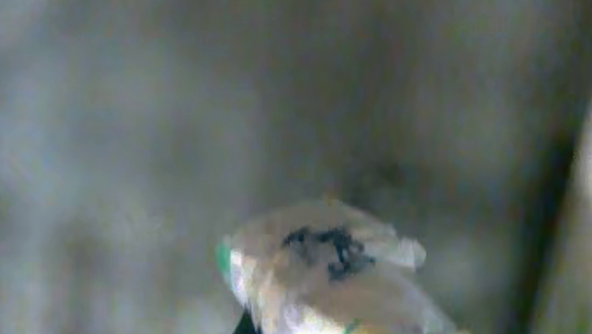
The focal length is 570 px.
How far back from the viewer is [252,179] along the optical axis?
0.370 feet

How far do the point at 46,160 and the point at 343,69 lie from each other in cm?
6.0

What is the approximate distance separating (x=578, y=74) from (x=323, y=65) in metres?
0.05

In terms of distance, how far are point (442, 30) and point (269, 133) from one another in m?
0.04

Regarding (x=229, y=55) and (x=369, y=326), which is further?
(x=229, y=55)

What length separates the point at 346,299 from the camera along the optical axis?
0.238 feet

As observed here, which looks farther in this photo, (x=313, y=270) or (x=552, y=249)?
(x=552, y=249)

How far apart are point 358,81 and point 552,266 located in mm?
59

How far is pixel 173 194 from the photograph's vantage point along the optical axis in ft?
0.37

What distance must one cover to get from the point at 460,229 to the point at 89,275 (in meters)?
0.08

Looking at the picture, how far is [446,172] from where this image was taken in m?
0.11

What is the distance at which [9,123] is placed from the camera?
113mm

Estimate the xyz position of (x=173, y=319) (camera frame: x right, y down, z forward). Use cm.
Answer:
(-2.5, 3.2, 12.4)

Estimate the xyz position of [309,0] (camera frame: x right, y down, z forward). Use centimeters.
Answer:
(0.3, -3.1, 10.3)

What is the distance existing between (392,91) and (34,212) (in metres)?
0.07

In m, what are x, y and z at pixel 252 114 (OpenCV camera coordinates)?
(-0.008, -0.010, 0.109)

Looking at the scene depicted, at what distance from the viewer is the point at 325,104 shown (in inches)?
4.28

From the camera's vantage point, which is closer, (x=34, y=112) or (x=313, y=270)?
(x=313, y=270)

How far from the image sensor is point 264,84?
10.7cm

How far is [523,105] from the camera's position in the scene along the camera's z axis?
10.8 centimetres

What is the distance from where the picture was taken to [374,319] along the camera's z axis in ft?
0.23
